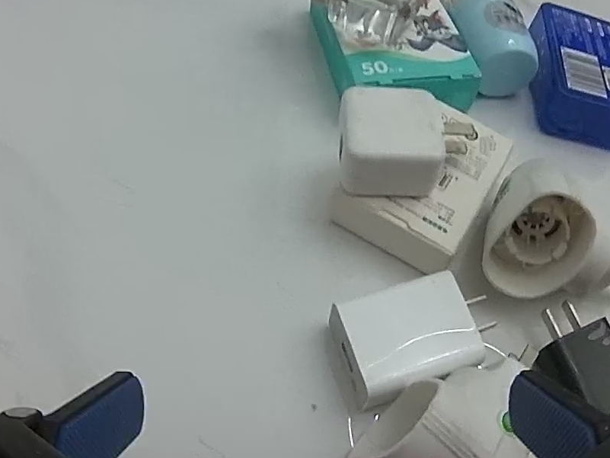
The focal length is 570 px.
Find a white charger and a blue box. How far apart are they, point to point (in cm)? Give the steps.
White charger: pixel (404, 334), depth ≈ 21.1 cm
Blue box: pixel (586, 93), depth ≈ 28.0 cm
Offset in the image plane ≈ 16.1 cm
Depth offset = 28.0 - 21.1 = 6.9 cm
Total distance = √(offset in the image plane² + depth offset²) = √(16.1² + 6.9²) = 17.5 cm
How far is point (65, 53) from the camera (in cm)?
30.8
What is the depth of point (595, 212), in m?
0.21
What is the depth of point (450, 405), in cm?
17.2
